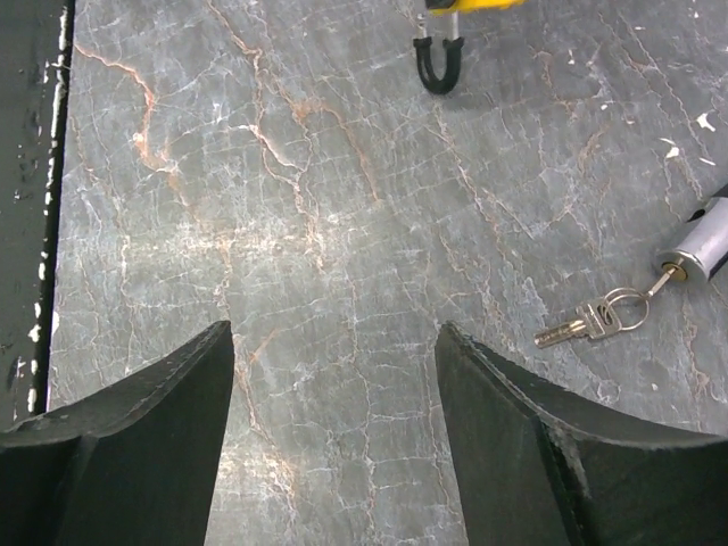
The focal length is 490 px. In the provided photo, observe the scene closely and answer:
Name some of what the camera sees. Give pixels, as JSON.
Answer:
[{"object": "key ring", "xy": [644, 297]}]

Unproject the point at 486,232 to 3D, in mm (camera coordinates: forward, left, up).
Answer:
(256, -62, 21)

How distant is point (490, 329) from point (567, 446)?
18.4cm

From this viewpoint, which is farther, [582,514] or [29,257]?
[29,257]

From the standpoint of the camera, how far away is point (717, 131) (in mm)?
267

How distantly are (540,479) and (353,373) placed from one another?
173 millimetres

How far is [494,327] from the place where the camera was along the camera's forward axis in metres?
0.245

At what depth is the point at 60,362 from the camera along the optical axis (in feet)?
0.796

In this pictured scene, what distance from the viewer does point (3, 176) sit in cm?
26.4

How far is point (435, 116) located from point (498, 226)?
0.229ft

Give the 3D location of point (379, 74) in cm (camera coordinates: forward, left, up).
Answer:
(27.5, -0.8, 11.1)

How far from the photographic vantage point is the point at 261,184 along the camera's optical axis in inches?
10.32

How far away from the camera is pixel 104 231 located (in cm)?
25.7

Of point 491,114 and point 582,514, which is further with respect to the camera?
point 491,114

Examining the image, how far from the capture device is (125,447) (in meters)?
0.071

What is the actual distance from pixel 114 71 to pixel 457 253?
0.728ft

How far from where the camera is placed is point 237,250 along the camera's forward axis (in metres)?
0.254
